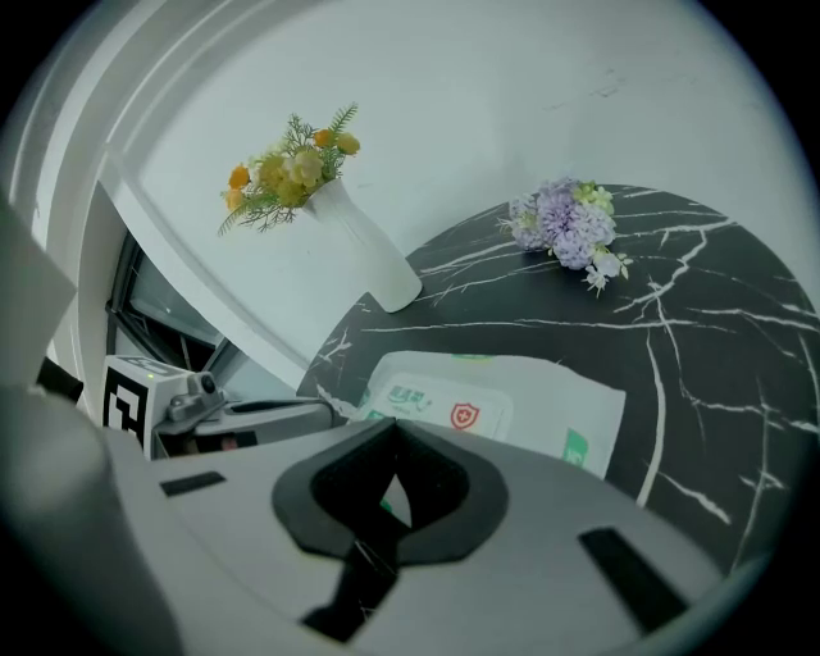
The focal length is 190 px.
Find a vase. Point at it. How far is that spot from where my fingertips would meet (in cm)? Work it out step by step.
Where the fingertips would meet: at (392, 418), depth ≈ 10.7 cm
Vase: at (365, 249), depth ≈ 29.2 cm
Forward = object depth − fingertip depth = 29.2 − 10.7 = 18.5 cm
Right of the fingertips ≈ -5.4 cm
Down from the fingertips ≈ -17.8 cm
Distance = √(forward² + right² + down²) = √(18.5² + (-5.4)² + (-17.8)²) = 26.2 cm
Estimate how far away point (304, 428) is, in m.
0.133
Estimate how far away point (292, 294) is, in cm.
55.5
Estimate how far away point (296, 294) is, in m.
0.558
